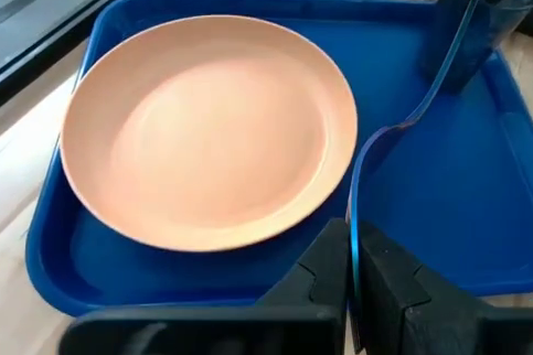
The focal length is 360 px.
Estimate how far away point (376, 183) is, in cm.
34.1
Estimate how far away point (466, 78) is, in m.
0.394
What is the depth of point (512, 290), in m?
0.290
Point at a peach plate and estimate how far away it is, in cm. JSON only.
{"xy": [212, 127], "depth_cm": 34.4}
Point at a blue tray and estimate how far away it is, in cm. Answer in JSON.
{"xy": [493, 193], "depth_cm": 34.9}
